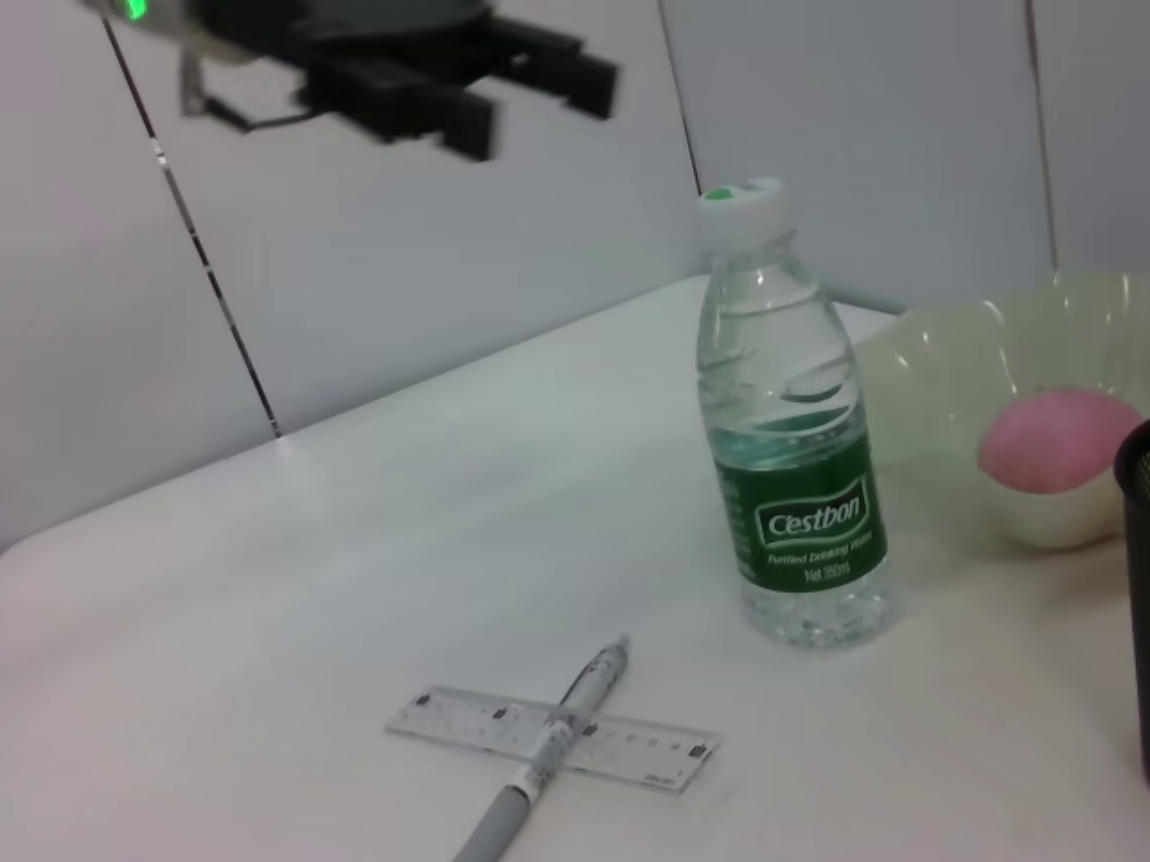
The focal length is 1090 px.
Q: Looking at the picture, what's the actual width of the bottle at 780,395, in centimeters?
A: 5.6
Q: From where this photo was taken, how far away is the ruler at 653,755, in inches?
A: 15.1
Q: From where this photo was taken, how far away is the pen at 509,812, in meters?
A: 0.371
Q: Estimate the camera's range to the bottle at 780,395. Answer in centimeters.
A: 37.9
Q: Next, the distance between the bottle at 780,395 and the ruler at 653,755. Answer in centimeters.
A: 13.4
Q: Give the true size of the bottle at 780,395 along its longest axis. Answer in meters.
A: 0.176
